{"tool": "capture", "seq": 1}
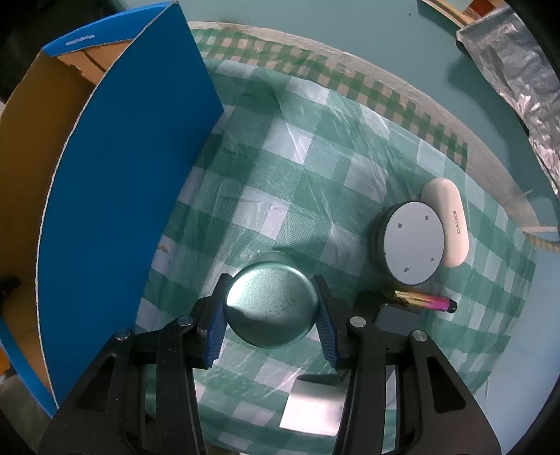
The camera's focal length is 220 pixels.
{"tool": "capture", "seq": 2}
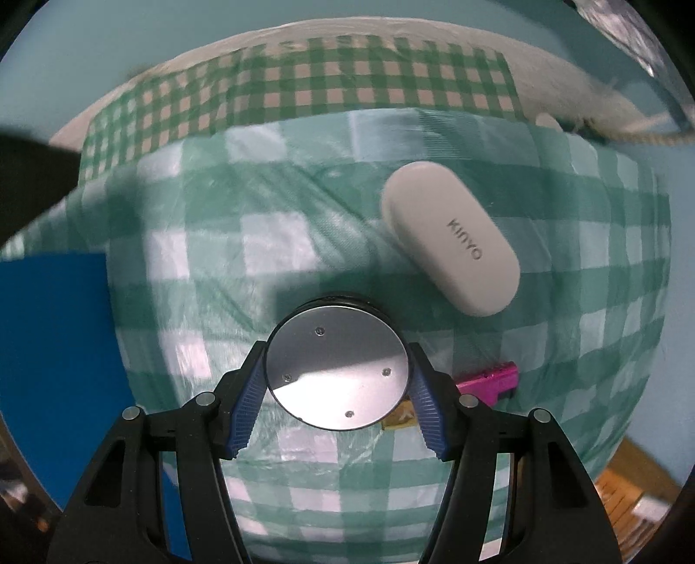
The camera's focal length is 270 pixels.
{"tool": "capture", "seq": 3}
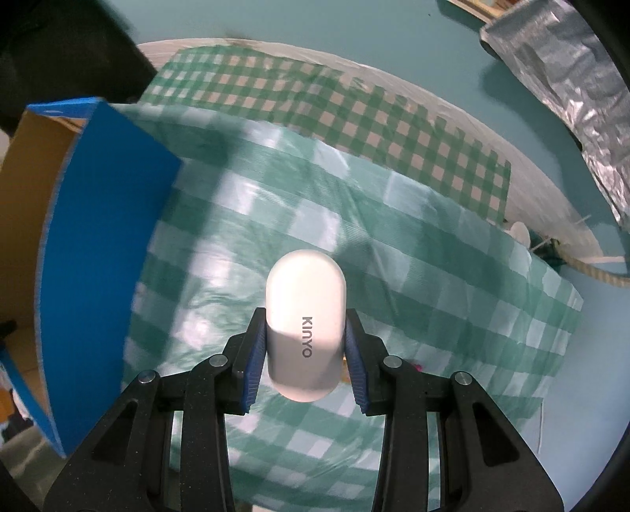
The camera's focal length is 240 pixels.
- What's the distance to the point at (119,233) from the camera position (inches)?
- about 5.5 inches
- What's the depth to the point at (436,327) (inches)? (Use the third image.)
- about 6.7 inches
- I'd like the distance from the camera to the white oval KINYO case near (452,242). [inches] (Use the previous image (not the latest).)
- about 3.7 inches
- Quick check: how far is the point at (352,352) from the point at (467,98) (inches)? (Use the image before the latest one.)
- about 22.2 inches
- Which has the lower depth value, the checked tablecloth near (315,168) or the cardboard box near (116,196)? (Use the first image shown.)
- the cardboard box
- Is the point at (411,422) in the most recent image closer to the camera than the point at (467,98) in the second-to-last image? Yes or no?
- yes
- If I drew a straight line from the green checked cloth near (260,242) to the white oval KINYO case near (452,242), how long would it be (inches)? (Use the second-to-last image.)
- about 3.4 inches
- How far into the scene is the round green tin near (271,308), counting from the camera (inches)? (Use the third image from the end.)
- about 3.6 inches
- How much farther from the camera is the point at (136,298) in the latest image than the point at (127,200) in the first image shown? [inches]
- 3.4 inches
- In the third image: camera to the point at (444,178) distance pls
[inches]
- about 20.0 inches
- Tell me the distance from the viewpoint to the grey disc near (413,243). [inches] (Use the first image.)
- about 4.8 inches
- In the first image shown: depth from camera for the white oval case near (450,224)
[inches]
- about 4.9 inches
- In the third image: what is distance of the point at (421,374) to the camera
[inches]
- about 2.6 inches
